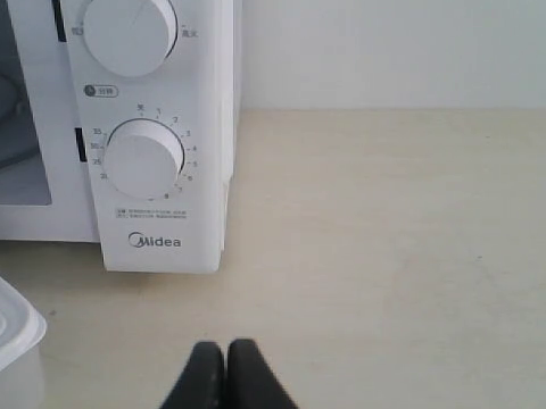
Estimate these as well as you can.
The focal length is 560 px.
1. The microwave seen at x=43, y=111 right of the gripper? Format: JSON
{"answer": false}
2. How far does the microwave seen at x=43, y=111 lie from the point of view of this shot, in inches? Format: JSON
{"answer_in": 14.1}
